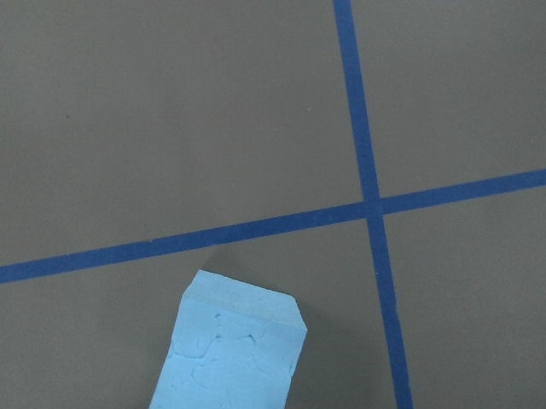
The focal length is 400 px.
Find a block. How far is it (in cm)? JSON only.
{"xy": [240, 332], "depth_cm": 17.5}
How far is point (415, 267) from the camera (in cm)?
23.7
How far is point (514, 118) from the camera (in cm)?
23.6
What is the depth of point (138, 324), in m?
0.23
